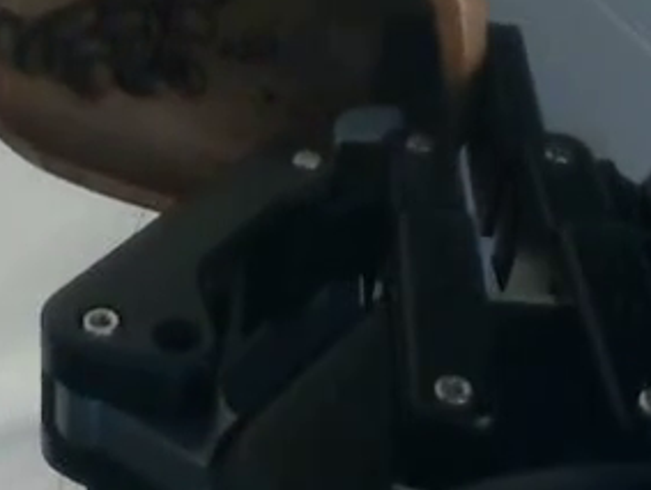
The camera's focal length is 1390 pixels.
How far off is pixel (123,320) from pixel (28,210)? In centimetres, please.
42.8 cm
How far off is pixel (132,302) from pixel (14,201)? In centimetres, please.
41.6 cm
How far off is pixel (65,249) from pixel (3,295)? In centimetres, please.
3.3 cm
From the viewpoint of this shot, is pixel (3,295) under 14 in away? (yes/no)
no
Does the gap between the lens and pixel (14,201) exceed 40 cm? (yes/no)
yes
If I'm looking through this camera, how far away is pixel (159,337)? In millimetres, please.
150 mm
